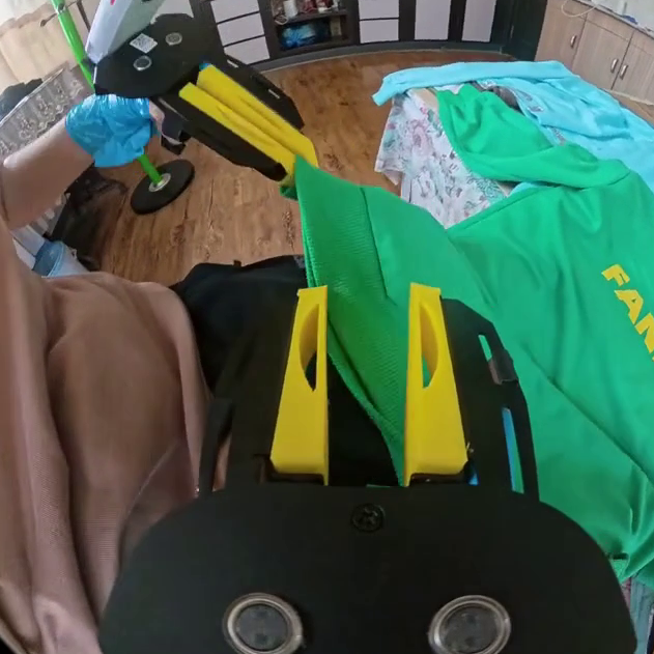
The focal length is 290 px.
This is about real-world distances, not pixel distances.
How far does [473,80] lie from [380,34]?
2554mm

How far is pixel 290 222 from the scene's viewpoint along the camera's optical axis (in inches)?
47.01

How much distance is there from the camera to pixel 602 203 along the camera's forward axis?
251 millimetres

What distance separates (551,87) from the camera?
0.45 metres

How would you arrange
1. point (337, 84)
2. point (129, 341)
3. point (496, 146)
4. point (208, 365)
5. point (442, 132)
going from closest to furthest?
1. point (129, 341)
2. point (208, 365)
3. point (496, 146)
4. point (442, 132)
5. point (337, 84)

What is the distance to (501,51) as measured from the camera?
6.001ft

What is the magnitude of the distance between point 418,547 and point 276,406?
1.88 inches

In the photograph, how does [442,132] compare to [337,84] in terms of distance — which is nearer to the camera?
[442,132]

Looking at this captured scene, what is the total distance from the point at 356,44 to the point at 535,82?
8.268 ft

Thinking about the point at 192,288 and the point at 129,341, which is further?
the point at 192,288

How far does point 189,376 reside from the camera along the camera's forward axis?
0.19 metres

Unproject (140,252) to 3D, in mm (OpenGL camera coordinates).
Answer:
(-961, 345, -1286)

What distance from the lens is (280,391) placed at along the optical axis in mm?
79

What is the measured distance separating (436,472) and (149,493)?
15.1 cm

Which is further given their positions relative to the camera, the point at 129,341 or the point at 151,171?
the point at 151,171

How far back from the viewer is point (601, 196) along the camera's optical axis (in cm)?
24.8

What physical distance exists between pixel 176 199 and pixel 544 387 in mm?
1748

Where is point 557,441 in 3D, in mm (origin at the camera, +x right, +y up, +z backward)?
(224, -124, -220)

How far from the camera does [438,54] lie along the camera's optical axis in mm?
1881

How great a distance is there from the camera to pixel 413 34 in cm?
181.4

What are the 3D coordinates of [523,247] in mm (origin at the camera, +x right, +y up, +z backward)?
(242, 95, -293)

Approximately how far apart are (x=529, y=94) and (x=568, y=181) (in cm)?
37.4

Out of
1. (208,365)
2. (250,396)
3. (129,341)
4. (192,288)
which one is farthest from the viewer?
(192,288)
